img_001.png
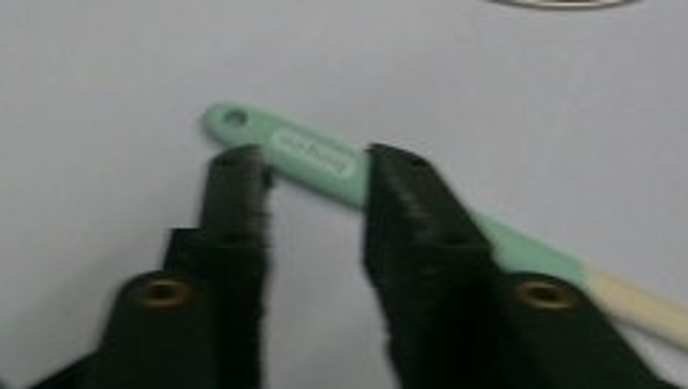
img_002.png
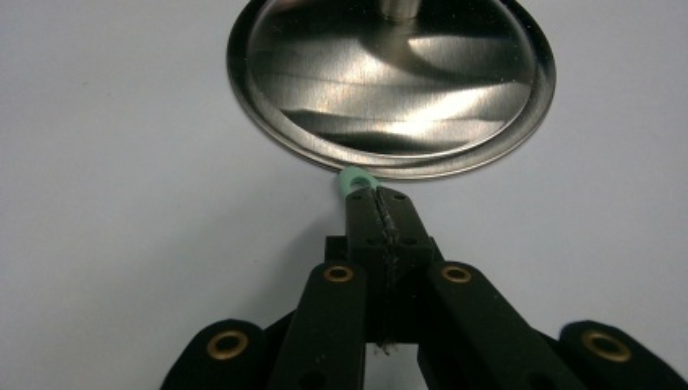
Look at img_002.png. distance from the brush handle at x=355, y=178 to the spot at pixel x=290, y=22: 8.7 centimetres
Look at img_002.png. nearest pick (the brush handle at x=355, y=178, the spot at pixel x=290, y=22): the brush handle at x=355, y=178
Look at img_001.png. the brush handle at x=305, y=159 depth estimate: 17.5 centimetres
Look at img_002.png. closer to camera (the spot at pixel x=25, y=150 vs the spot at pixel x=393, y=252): the spot at pixel x=393, y=252
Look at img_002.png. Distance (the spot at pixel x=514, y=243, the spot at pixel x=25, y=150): 19.0 centimetres
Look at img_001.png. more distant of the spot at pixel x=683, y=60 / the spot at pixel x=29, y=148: the spot at pixel x=683, y=60
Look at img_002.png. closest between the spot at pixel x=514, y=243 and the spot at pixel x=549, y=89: the spot at pixel x=514, y=243
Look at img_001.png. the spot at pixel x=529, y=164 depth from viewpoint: 18.6 centimetres
